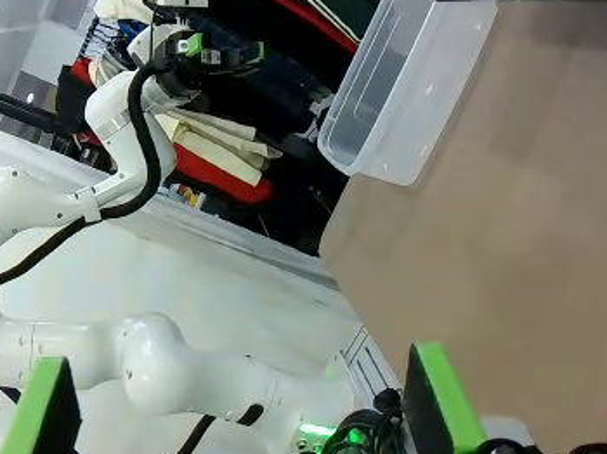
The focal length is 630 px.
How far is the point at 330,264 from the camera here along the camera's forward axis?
1.03m

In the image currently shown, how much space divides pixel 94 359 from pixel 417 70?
24.62 inches

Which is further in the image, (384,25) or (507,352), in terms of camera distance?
(384,25)

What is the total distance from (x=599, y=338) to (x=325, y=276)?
187.3 centimetres

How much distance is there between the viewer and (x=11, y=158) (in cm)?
201.9

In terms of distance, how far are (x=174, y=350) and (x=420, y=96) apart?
1.707 feet

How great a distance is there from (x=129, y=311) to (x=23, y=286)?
0.37 m

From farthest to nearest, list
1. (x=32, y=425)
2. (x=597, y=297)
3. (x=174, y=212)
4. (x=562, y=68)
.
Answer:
(x=174, y=212) → (x=562, y=68) → (x=597, y=297) → (x=32, y=425)

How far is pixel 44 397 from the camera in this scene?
13.7 centimetres

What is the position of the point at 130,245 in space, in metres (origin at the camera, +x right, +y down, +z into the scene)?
(-0.554, 0.062, 1.968)

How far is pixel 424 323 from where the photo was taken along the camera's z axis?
2.359 ft

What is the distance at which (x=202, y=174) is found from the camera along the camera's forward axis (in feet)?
7.24

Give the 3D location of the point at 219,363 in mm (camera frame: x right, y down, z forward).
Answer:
(-130, 217, 974)

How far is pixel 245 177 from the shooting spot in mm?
2166

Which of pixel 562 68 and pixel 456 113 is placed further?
pixel 456 113

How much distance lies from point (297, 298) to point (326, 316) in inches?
5.22

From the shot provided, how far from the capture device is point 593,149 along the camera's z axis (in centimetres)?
55.4

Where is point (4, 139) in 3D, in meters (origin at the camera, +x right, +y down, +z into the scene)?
(-1.120, -0.323, 2.152)

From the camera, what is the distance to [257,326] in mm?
2138

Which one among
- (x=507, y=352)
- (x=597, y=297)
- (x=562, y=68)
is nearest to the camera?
(x=597, y=297)

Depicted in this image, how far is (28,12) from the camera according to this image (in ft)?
17.50

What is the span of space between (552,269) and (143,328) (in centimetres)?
63.4

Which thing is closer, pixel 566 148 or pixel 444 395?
pixel 444 395
